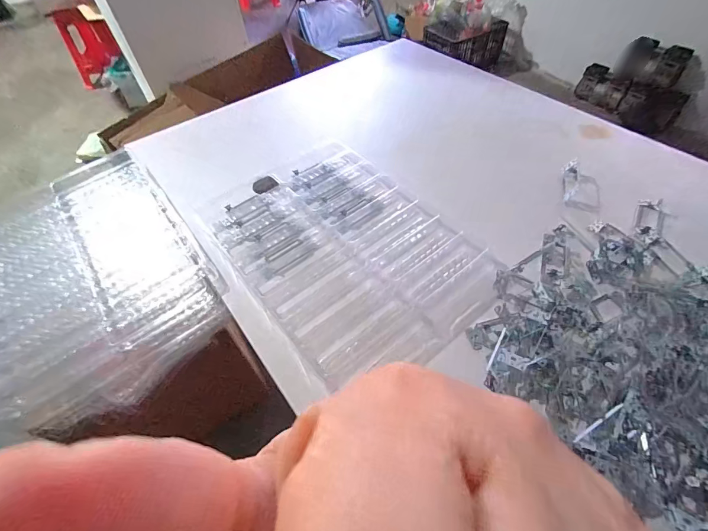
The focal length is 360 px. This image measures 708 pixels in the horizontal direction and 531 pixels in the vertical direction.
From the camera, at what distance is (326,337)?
1.679 feet

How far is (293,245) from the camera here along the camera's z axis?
62.1cm

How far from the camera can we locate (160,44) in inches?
60.86

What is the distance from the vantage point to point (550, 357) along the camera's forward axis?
0.468 metres

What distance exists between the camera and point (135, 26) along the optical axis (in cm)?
145.1

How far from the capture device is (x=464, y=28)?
2209mm

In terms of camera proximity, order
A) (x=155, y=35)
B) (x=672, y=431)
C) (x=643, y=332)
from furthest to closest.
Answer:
1. (x=155, y=35)
2. (x=643, y=332)
3. (x=672, y=431)

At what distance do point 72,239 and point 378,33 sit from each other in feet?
7.796

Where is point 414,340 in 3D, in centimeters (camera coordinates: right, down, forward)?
(8.6, 10.7, 50.5)

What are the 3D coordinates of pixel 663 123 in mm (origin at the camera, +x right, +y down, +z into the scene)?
(1667, -760, 1917)

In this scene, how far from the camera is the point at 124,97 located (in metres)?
1.980

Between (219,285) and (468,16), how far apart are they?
2.399m

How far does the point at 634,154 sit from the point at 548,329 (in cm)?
45.9

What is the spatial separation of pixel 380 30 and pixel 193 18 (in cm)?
130.2

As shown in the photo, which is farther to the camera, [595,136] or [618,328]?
[595,136]

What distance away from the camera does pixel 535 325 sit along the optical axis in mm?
488

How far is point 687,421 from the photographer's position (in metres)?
0.403

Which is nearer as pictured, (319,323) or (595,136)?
(319,323)

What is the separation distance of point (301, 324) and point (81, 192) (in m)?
0.542

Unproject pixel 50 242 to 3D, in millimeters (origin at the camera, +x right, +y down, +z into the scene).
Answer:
(-562, -43, 661)

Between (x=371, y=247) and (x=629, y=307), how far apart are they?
391 millimetres

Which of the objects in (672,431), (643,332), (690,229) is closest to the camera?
(672,431)

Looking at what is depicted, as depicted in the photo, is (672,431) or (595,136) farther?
(595,136)
